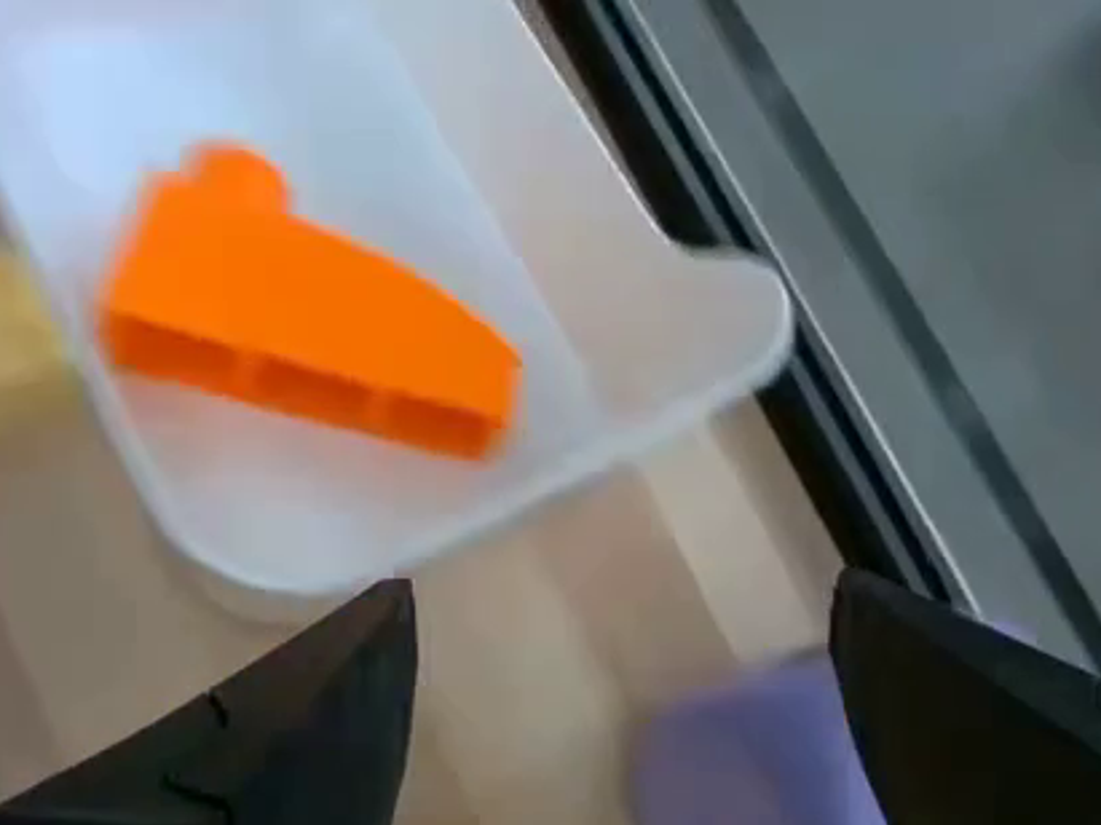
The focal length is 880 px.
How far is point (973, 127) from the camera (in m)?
1.79
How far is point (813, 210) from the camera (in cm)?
156.8
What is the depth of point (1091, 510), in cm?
156.4
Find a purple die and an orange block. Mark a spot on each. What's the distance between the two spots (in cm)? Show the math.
Purple die: at (767, 791), depth ≈ 16.4 cm
Orange block: at (312, 328), depth ≈ 20.0 cm
Difference across the image ≈ 13.4 cm
Depth difference = 20.0 - 16.4 = 3.6 cm
Straight-line distance = √(difference across the image² + depth difference²) = √(13.4² + 3.6²) = 13.9 cm
